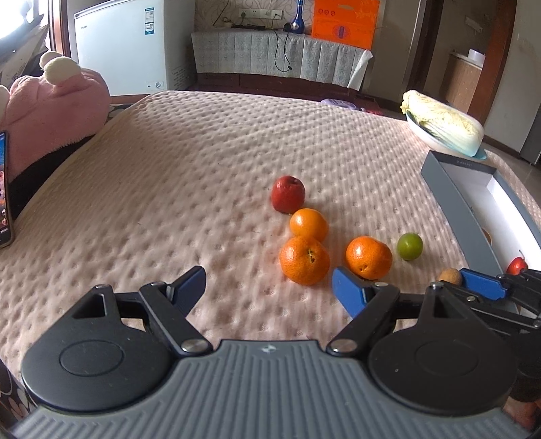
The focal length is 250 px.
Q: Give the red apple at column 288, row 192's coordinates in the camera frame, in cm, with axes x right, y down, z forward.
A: (1.7, -1.7, 23.5)
